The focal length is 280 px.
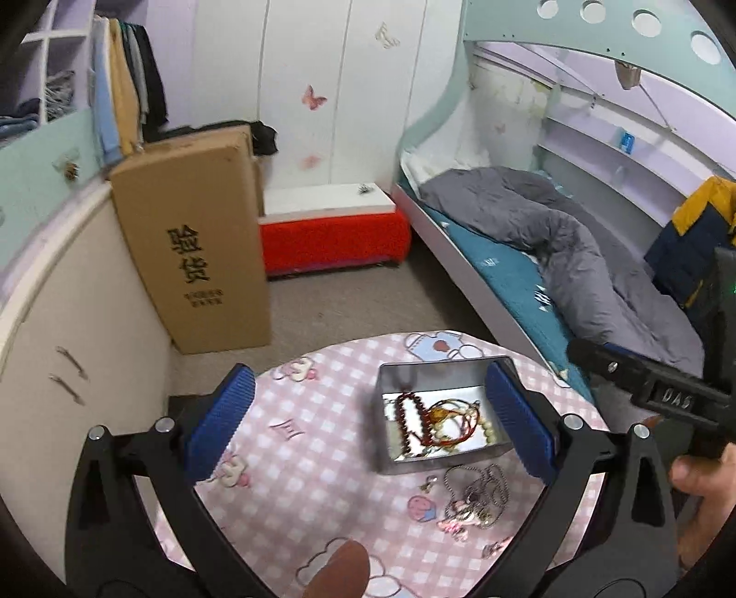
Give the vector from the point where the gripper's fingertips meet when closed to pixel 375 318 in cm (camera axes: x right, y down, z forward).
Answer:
(2.4, 12.7, 121.6)

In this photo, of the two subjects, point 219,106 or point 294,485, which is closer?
point 294,485

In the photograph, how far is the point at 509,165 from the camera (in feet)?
5.813

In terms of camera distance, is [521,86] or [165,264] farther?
[521,86]

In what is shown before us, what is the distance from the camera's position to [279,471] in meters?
0.221

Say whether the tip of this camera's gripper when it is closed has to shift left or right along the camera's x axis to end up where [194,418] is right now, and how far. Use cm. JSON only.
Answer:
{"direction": "left", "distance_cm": 5.4}

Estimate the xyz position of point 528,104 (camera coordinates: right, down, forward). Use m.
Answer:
(1.105, -1.252, 1.463)

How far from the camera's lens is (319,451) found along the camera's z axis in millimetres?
243

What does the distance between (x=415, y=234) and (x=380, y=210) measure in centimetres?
38.8

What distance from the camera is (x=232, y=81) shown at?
97.6 cm

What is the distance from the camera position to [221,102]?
1.027 meters

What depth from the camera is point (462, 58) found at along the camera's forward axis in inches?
46.15

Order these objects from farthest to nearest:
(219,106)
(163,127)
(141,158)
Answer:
(219,106) > (163,127) > (141,158)

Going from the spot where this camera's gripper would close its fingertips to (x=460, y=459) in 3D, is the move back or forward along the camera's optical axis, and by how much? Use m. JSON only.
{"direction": "forward", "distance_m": 0.084}

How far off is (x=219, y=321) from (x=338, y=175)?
100.4 cm

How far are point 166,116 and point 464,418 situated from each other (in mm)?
1468

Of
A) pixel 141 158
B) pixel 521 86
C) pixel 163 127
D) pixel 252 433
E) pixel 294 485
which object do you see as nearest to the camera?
pixel 294 485

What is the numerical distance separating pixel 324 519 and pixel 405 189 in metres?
1.528

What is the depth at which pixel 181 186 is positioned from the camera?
2.060 feet

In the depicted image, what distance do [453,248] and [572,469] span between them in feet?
3.826

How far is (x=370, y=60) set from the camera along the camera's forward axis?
3.653 ft

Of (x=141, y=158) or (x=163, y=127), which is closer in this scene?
(x=141, y=158)

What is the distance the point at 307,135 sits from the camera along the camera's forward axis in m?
1.307

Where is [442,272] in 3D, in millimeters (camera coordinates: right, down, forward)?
(429, -71, 1667)

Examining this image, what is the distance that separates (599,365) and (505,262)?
1023 mm

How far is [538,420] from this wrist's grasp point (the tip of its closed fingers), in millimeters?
81

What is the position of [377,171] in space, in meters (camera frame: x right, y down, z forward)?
(0.043, -0.652, 1.568)
